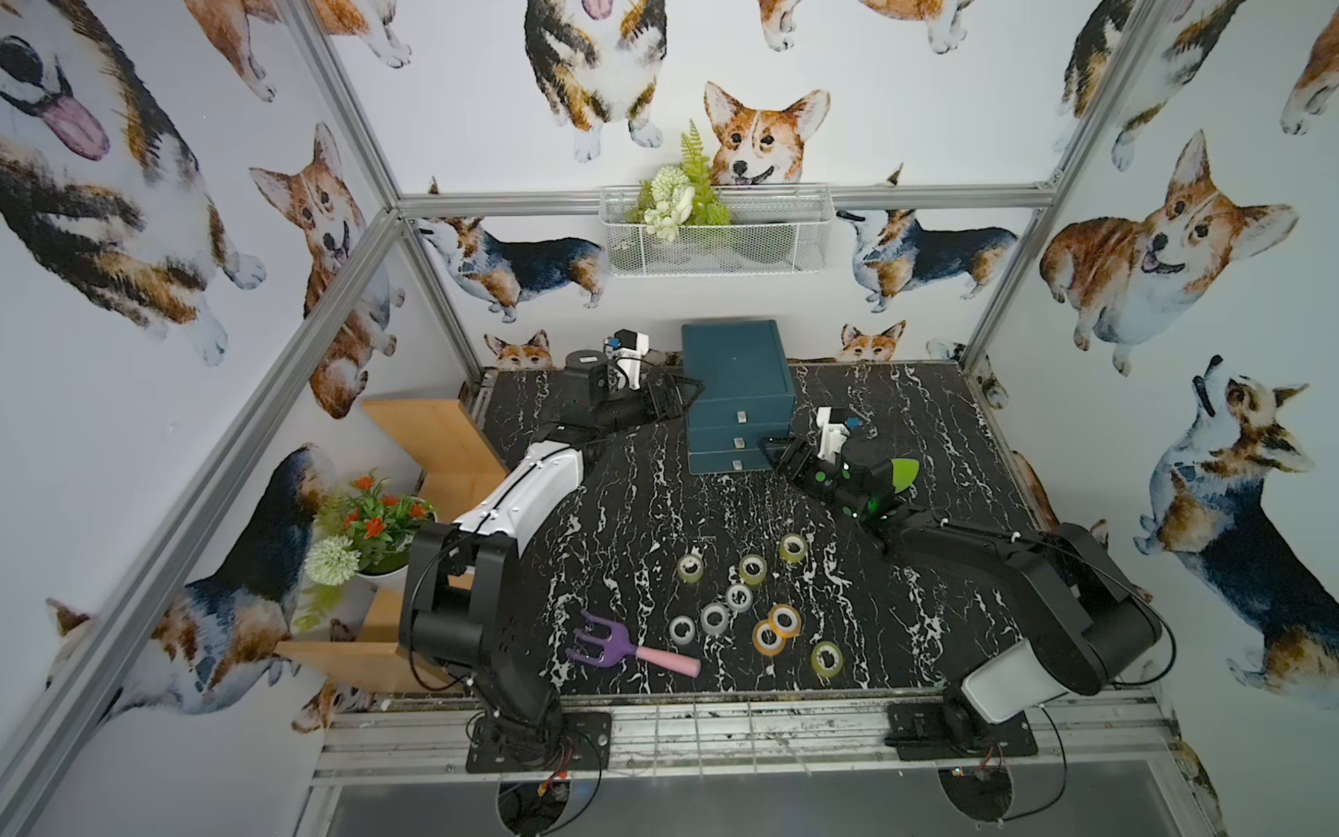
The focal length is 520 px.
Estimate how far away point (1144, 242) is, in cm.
79.5
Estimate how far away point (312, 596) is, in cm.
71.2
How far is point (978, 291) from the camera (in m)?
1.133
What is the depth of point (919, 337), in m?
1.233
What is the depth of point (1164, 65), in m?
0.750
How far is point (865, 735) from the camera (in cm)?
77.2
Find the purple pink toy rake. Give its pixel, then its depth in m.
(614, 648), 0.838 m
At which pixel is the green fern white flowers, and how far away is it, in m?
(674, 198), 0.808 m
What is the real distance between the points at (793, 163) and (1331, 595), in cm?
89.6
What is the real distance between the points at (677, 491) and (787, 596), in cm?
28.6
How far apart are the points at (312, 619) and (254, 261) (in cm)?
47.3
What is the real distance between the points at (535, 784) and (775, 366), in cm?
73.6
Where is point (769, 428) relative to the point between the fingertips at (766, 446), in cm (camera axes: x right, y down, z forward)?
1.5, -2.7, 7.9
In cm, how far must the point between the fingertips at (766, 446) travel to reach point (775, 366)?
15.5
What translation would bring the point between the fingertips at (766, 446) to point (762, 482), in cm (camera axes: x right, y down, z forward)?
1.1, 8.3, 16.3
